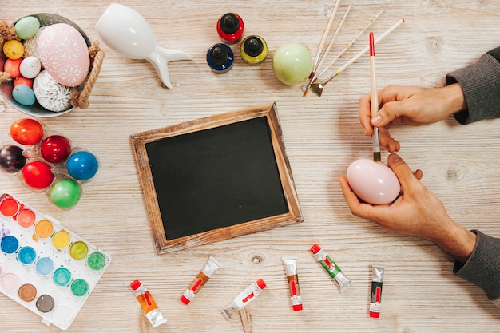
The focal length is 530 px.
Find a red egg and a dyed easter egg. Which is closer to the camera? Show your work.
Red egg: pixel (26, 131), depth ≈ 75.0 cm
Dyed easter egg: pixel (64, 53), depth ≈ 67.6 cm
Compare the depths: 67.6 < 75.0
Answer: dyed easter egg
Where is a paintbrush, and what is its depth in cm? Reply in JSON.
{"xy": [375, 101], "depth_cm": 72.9}
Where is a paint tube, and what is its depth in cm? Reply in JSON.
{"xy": [293, 281], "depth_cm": 78.0}
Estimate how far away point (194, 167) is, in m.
0.779
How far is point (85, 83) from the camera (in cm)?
71.9
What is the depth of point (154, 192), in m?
0.780
